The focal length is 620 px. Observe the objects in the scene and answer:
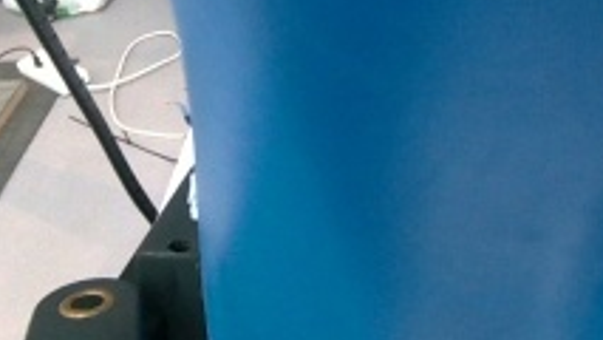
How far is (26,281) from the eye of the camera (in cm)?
121.2

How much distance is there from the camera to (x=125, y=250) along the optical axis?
1237 mm

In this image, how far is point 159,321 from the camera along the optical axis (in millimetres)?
82

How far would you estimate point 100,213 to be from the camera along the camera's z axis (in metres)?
1.323

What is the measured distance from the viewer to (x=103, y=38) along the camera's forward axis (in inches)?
73.67

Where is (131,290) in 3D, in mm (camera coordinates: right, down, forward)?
(-22, 15, 81)

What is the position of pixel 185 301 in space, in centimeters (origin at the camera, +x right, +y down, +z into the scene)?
(-1.5, 1.8, 8.3)

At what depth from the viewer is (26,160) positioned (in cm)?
148.5

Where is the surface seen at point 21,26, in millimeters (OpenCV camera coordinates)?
(-866, -445, 1951)

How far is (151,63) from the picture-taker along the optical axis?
1731 millimetres

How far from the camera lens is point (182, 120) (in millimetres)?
1515

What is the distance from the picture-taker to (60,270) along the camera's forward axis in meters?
1.221
